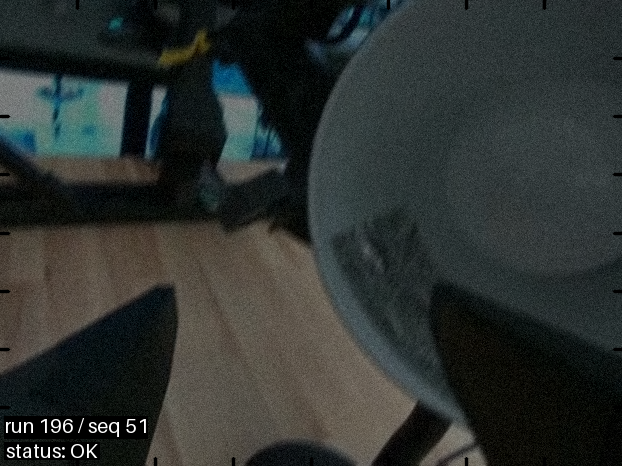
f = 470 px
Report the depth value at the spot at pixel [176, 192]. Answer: About 0.609 m
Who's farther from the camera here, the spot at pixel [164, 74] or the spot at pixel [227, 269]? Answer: The spot at pixel [164, 74]
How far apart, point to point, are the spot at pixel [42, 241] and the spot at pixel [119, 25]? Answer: About 0.514 m
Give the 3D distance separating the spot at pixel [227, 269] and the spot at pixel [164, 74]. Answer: About 0.469 m
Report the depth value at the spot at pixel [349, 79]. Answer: About 0.153 m
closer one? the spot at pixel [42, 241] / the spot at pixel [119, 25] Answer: The spot at pixel [42, 241]
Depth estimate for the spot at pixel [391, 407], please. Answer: About 0.473 m
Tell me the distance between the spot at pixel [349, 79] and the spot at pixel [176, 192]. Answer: About 0.495 m
